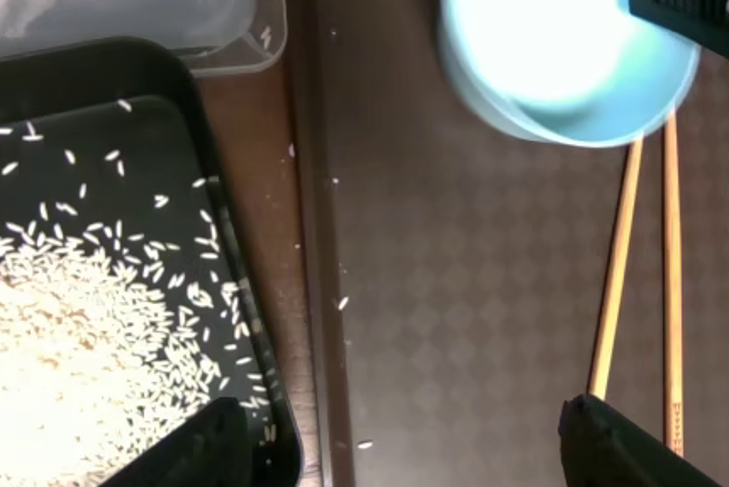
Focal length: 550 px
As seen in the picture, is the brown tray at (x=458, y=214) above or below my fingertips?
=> above
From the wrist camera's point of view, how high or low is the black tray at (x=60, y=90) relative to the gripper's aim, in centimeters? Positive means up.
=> +2.7
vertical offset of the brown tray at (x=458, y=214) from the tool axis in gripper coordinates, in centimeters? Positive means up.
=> -3.7
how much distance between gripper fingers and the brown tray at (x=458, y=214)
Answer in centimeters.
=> 17.7
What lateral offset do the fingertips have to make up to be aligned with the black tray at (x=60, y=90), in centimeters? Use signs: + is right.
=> -13.4
